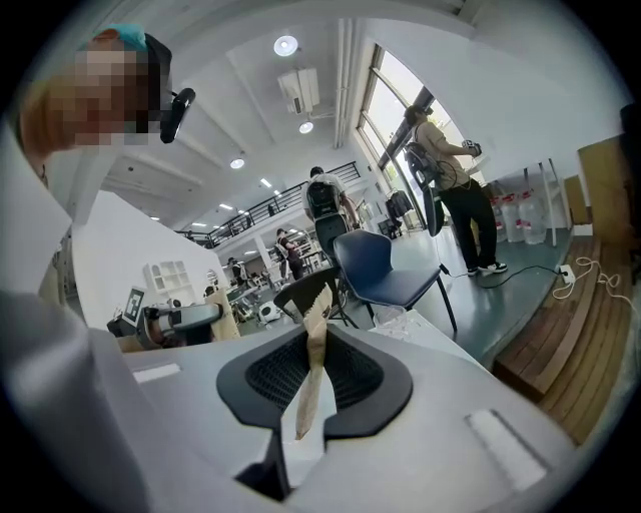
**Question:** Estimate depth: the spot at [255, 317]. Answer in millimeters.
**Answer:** 2632

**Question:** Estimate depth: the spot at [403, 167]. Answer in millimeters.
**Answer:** 3551

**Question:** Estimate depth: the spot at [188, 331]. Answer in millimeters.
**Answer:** 179

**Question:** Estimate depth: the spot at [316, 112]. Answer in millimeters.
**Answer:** 4108

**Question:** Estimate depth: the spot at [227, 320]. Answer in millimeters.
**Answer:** 199

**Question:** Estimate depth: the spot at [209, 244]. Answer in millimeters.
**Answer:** 6364

